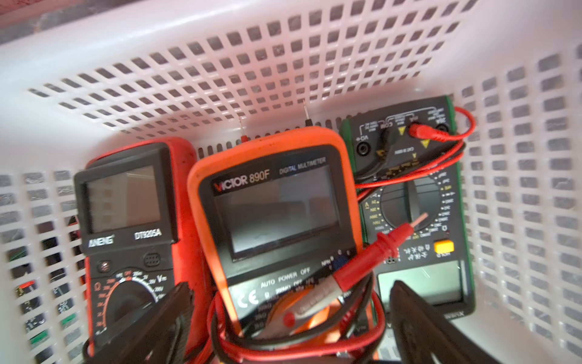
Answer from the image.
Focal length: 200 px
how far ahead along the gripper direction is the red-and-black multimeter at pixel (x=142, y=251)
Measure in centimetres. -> roughly 3.4 centimetres
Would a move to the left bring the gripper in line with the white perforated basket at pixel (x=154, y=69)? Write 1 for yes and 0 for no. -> 1
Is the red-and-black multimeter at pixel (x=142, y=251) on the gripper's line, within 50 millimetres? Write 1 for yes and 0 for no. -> 0
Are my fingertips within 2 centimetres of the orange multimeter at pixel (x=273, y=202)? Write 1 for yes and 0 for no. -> 0
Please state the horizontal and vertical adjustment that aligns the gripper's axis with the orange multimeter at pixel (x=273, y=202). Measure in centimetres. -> 0.8 centimetres left, then 3.2 centimetres up
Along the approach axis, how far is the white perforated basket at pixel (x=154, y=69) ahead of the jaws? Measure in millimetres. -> roughly 64 millimetres
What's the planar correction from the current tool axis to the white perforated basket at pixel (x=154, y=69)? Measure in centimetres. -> 7.5 centimetres left, then 8.8 centimetres up
